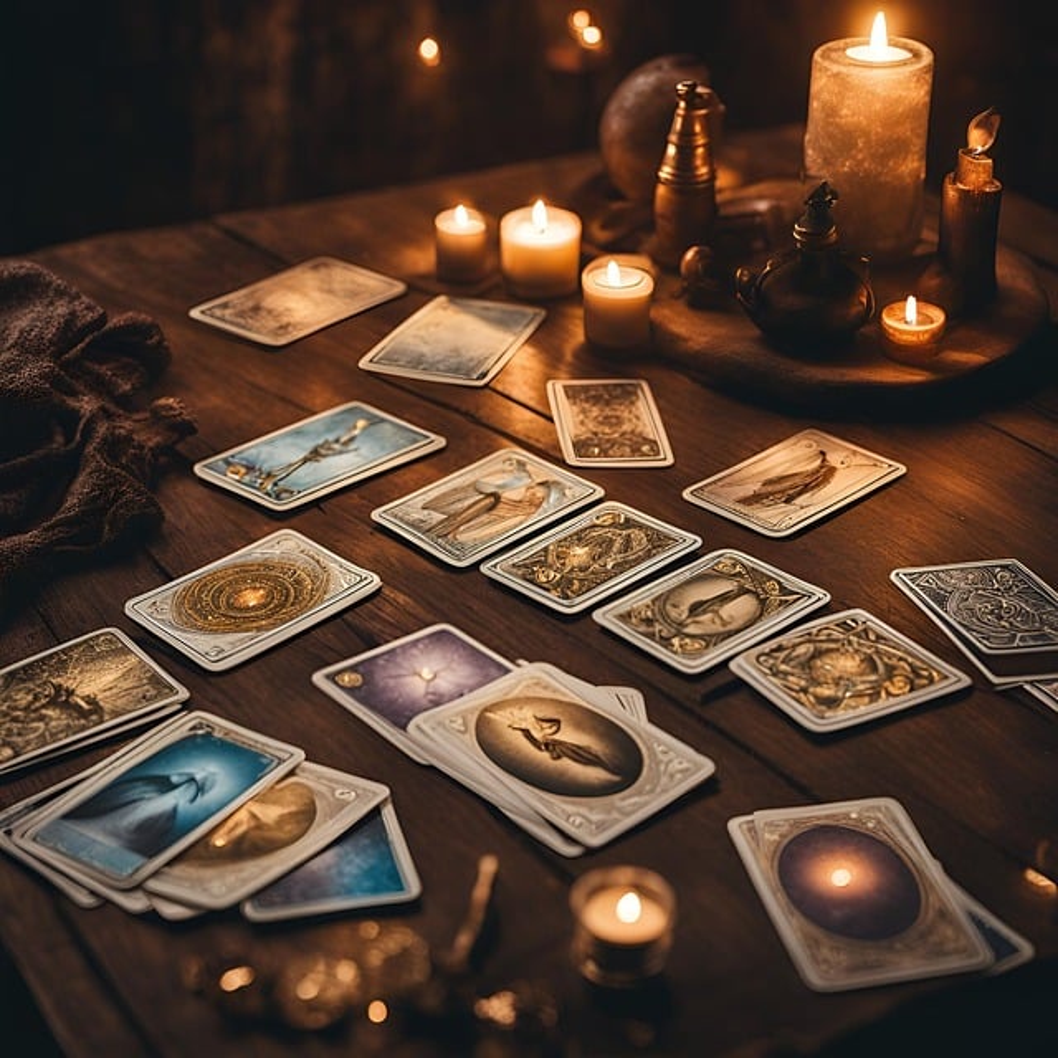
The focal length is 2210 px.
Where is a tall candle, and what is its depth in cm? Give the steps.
Position in the image: (873, 138)
Endpoints: (876, 15), (880, 260)
Span in pixels = sqrt((880 - 876)**2 + (260 - 15)**2) = 245 px
Real span ~ 14.4 cm
Depth = focal length * real span / span in pixels = 2210 * 14.4 / 245 = 129.9 cm
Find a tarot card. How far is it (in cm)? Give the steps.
Position in the image: (564, 754)
Endpoints: (415, 718), (686, 791)
Span in pixels = sqrt((686 - 415)**2 + (791 - 718)**2) = 281 px
Real span ~ 12.4 cm
Depth = focal length * real span / span in pixels = 2210 * 12.4 / 281 = 97.5 cm
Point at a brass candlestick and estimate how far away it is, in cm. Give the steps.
Position in the image: (971, 220)
Endpoints: (962, 314), (979, 114)
Span in pixels = sqrt((979 - 962)**2 + (314 - 114)**2) = 201 px
Real span ~ 11.4 cm
Depth = focal length * real span / span in pixels = 2210 * 11.4 / 201 = 125.3 cm
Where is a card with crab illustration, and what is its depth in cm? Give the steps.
Position in the image: (845, 671)
Endpoints: (729, 667), (969, 678)
Span in pixels = sqrt((969 - 729)**2 + (678 - 667)**2) = 240 px
Real span ~ 11.1 cm
Depth = focal length * real span / span in pixels = 2210 * 11.1 / 240 = 102.2 cm
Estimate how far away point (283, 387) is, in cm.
127.8
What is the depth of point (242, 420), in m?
1.242
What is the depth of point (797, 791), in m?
0.964
